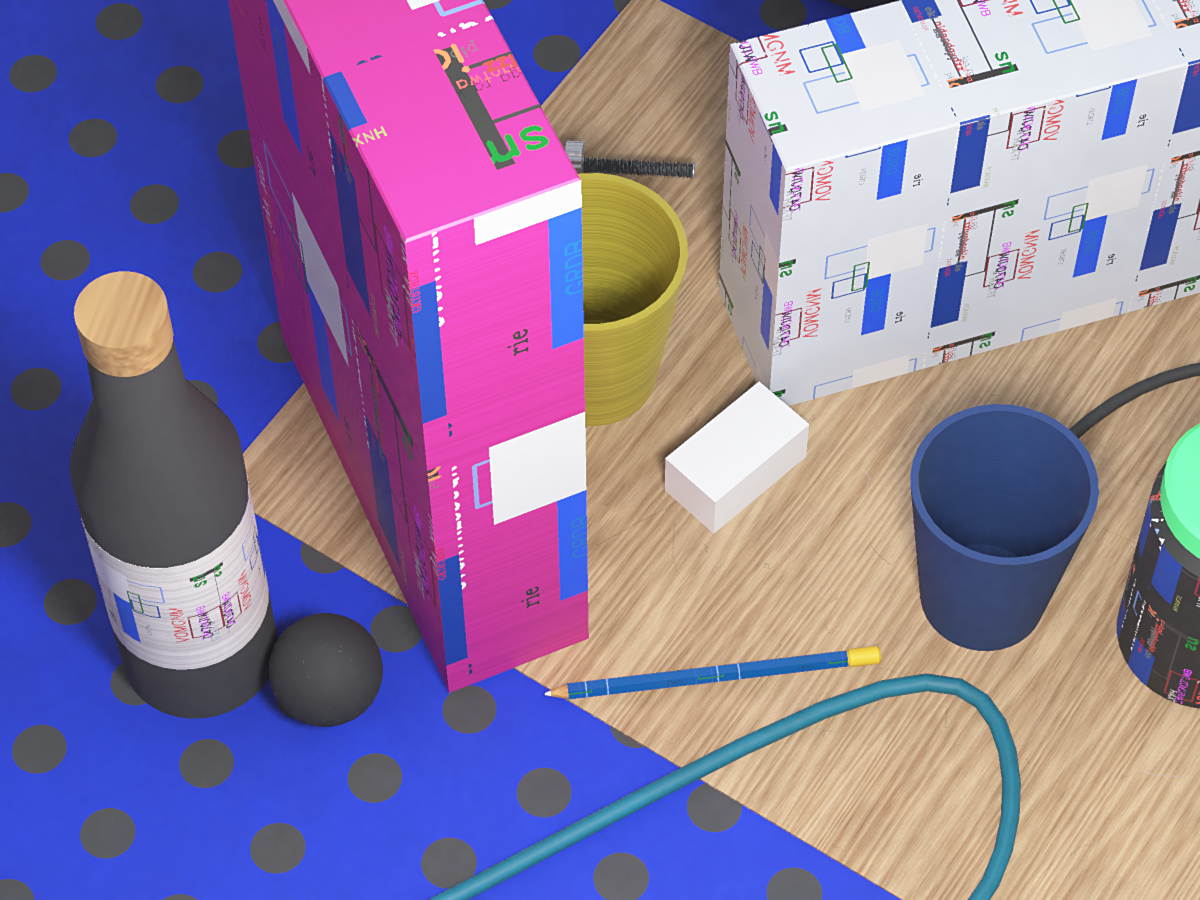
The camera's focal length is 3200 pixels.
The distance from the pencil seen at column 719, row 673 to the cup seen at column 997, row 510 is 0.12 meters.
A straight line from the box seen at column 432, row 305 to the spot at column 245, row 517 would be 0.16 meters long.
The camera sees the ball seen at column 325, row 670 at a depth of 1.18 meters.
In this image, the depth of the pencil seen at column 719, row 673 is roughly 1.22 meters.
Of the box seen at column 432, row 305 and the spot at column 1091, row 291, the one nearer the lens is the box seen at column 432, row 305.
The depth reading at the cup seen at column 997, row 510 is 1.23 meters.
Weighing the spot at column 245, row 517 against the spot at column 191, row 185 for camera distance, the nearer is the spot at column 245, row 517.
